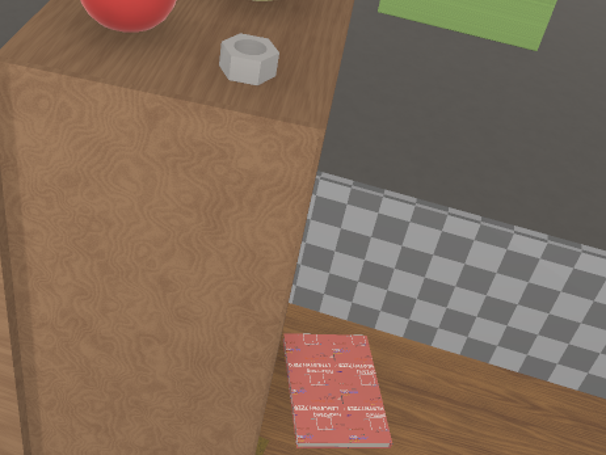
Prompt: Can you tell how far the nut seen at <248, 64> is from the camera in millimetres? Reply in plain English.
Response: The nut seen at <248, 64> has a depth from the camera of 557 mm.

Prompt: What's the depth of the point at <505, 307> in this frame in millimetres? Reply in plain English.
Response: The range from the camera to the point at <505, 307> is 1241 mm.

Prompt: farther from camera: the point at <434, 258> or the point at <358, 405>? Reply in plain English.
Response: Measured from the camera, the farther of the point at <434, 258> and the point at <358, 405> is the point at <434, 258>.

